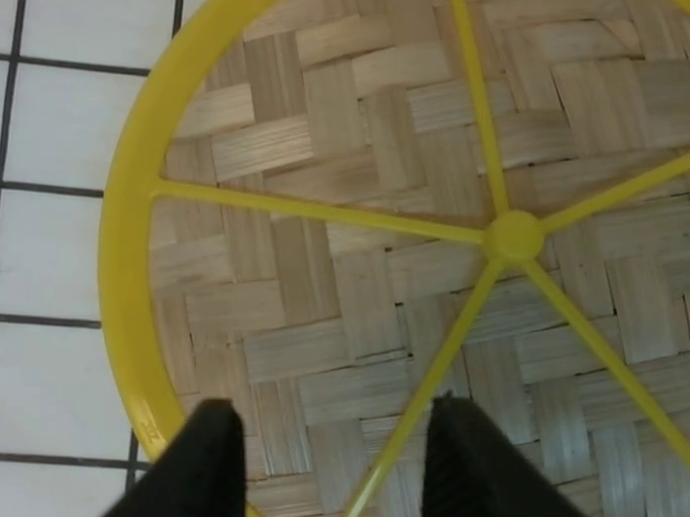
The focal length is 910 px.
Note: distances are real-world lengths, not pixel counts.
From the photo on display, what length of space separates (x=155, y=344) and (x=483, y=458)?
162 mm

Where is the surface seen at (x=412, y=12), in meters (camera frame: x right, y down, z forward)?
(0.019, -0.070, 0.258)

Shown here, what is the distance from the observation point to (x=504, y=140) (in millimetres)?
246

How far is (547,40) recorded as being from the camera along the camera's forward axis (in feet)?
0.84

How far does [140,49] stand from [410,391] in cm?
13.0

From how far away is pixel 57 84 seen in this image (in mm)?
270

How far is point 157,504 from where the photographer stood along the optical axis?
8.7 cm

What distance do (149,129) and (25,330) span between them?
6.8 cm

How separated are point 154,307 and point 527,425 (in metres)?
0.10

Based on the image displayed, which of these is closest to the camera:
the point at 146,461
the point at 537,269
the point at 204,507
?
the point at 204,507

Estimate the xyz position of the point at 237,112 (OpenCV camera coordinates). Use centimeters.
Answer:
(-3.0, -4.1, 25.4)

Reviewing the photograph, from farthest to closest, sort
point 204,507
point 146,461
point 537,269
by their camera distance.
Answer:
1. point 146,461
2. point 537,269
3. point 204,507

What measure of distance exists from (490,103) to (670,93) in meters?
0.05

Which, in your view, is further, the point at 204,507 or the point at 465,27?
the point at 465,27

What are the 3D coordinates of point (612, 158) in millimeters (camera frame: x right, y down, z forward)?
(73, -27, 250)

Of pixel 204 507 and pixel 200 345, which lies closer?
pixel 204 507

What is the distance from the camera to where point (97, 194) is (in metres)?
0.27

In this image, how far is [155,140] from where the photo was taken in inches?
9.98

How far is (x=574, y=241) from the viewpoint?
0.799 ft

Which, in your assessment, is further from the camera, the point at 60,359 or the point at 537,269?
the point at 60,359

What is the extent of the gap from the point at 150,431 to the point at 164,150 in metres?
0.08

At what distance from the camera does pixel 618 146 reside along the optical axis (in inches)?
9.91

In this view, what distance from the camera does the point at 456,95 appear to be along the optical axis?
0.821 ft
